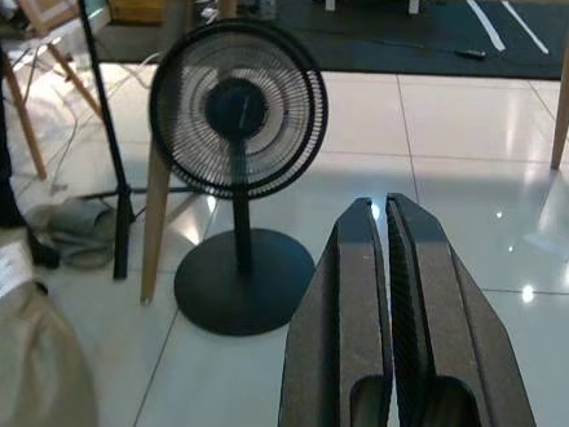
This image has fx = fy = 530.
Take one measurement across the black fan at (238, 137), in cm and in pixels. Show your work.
True span: about 58.2 cm
Edges: (238, 20), (238, 334)
Span in pixels = 334 - 20 = 314 px
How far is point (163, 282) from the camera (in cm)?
112.4
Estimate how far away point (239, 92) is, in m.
0.881
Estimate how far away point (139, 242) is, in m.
1.234
